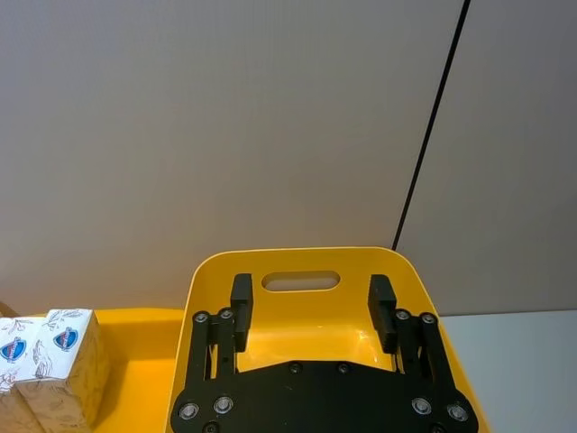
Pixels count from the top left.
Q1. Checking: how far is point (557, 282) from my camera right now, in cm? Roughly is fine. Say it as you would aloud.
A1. Forty-one centimetres.

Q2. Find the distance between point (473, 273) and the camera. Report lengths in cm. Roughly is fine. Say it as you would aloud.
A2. Thirty-nine centimetres.

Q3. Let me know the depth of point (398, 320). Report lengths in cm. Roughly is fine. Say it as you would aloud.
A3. Fifteen centimetres.

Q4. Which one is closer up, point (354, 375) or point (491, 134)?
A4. Point (354, 375).

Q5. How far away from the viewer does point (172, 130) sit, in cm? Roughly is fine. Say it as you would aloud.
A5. Twenty-six centimetres.

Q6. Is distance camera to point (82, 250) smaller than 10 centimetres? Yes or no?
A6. No.

